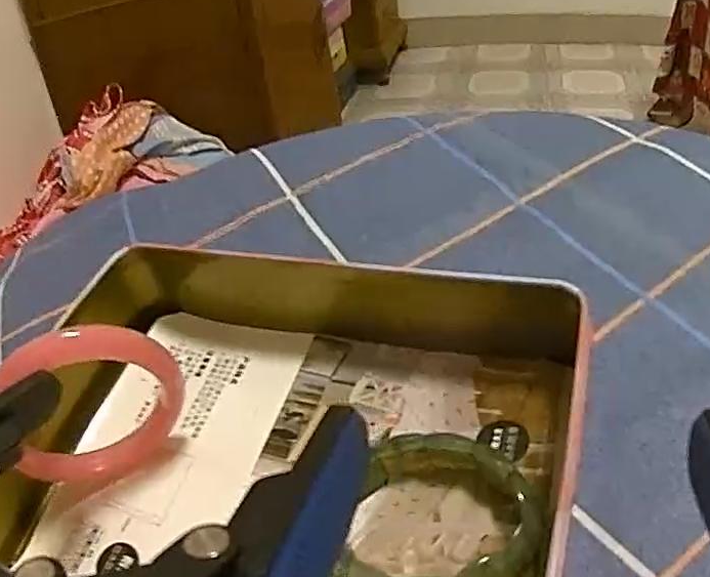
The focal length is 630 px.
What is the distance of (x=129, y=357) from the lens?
203mm

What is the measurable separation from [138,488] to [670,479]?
0.196 metres

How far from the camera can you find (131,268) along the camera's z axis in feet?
0.892

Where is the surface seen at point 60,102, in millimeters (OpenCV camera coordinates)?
(-705, -403, 1302)

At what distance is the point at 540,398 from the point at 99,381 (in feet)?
0.613

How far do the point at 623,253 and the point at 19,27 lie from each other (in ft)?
4.491

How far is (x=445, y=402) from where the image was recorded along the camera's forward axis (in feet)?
0.759

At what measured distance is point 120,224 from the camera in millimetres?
366

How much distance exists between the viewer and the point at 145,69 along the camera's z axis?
1.194 m

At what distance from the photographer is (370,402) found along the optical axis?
0.239 m

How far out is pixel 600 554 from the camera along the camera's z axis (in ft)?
0.569

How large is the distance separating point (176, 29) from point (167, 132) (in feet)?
0.660

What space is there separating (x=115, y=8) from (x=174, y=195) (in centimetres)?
96.6

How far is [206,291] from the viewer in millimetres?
274

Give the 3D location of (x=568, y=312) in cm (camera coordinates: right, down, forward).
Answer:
(7.2, 0.8, 20.4)

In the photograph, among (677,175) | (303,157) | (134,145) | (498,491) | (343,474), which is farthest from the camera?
(134,145)

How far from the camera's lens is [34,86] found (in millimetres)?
1237

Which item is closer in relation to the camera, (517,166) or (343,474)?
(343,474)

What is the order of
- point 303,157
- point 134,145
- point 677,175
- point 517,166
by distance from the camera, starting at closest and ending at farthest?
point 677,175
point 517,166
point 303,157
point 134,145

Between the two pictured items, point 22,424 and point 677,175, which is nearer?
point 22,424

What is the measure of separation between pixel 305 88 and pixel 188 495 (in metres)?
1.206

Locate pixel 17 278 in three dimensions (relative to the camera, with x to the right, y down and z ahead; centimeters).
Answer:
(-21.2, -0.4, 34.9)

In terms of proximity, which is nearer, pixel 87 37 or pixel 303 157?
pixel 303 157
